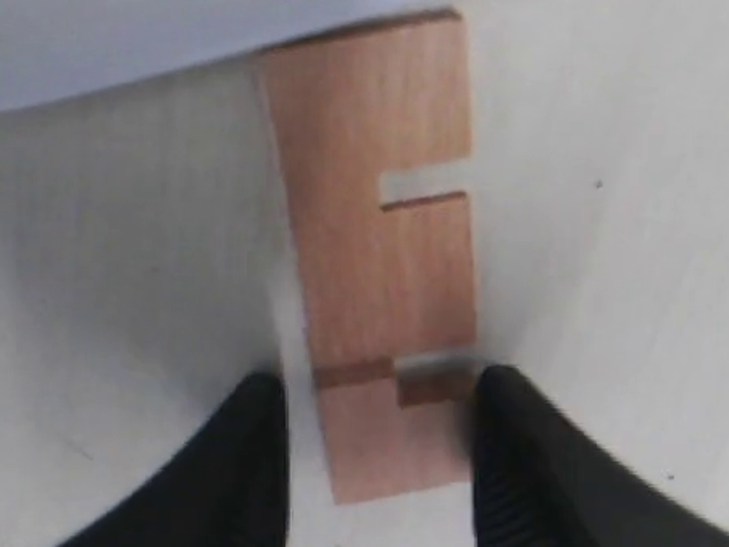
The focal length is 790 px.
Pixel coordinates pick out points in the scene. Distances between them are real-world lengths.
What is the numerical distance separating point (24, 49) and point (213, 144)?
0.025m

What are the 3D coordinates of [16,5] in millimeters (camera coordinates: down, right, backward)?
(-29, -37, -84)

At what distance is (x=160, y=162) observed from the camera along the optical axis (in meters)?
0.102

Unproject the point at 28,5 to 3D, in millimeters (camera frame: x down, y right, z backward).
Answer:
(-29, -36, -84)

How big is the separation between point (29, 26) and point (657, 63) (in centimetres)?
7.6

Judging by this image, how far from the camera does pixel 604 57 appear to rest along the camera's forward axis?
0.102m

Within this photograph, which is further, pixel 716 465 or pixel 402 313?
pixel 716 465

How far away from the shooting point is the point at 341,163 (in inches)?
3.97

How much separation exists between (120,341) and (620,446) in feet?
0.276

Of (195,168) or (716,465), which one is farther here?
(716,465)

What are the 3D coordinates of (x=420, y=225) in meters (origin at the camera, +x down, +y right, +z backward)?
(-0.007, 0.008, -0.107)

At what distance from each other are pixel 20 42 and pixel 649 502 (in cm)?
8.1

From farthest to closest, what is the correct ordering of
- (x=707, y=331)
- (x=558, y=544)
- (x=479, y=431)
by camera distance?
(x=707, y=331), (x=479, y=431), (x=558, y=544)

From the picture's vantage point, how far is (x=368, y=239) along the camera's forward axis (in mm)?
108

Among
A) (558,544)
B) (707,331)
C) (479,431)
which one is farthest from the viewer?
(707,331)

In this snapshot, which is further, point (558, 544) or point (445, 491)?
point (445, 491)

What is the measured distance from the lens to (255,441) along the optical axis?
0.309 ft

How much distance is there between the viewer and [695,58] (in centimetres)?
10.4

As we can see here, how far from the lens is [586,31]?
0.100 m

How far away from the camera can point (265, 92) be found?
3.74 inches

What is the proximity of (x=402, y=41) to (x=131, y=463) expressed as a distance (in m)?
0.078

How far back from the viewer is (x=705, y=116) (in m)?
0.109

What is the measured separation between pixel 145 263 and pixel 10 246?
0.057 feet
